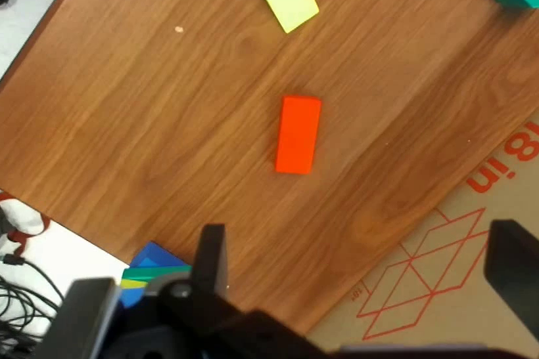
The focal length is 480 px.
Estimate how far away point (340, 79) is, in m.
0.380
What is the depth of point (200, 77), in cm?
36.6
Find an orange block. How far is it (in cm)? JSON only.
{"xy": [302, 107], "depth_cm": 37.3}
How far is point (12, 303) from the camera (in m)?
1.308
